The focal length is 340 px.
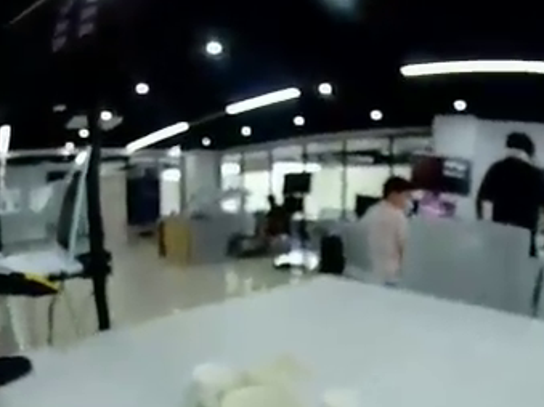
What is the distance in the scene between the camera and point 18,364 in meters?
0.41

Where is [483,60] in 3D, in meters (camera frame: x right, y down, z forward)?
(2.091, -1.563, 2.718)

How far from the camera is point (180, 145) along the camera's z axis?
593.7cm

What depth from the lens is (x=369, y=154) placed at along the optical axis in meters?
5.90

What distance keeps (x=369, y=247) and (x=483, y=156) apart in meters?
3.46

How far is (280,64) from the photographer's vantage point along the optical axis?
3976 mm

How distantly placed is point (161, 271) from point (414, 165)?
3.93 m

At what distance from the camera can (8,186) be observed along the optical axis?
5029 mm

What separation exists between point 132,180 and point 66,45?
17.951ft

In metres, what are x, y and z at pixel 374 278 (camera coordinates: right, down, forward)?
(0.646, 0.443, 2.023)

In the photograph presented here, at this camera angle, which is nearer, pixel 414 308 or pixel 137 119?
pixel 414 308

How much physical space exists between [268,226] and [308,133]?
1.85m

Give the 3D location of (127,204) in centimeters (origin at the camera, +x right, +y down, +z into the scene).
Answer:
(-255.2, -6.5, 571.3)

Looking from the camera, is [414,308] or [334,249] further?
[334,249]

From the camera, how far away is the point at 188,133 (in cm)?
592.5

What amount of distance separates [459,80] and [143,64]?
4.03 m

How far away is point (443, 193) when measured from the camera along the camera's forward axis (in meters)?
2.82

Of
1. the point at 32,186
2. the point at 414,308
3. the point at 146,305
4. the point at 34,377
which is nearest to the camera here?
the point at 34,377

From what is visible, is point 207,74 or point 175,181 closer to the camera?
point 207,74

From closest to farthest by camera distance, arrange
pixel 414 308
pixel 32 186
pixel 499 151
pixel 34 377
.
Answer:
pixel 34 377, pixel 414 308, pixel 499 151, pixel 32 186

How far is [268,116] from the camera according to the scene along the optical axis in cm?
593.9

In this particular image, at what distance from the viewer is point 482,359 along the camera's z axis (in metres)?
0.52

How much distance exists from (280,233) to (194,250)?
155.4 centimetres
